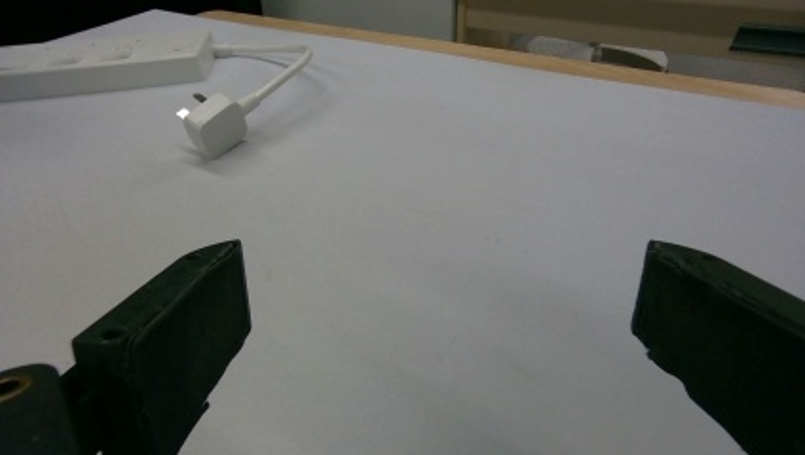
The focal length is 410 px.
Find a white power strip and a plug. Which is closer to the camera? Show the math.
White power strip: pixel (57, 69), depth ≈ 36.9 cm
Plug: pixel (213, 120), depth ≈ 26.5 cm
Comparison: 26.5 < 36.9
Closer to the camera: plug
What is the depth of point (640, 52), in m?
1.599
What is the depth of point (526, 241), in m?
0.212
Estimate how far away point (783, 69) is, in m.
1.222
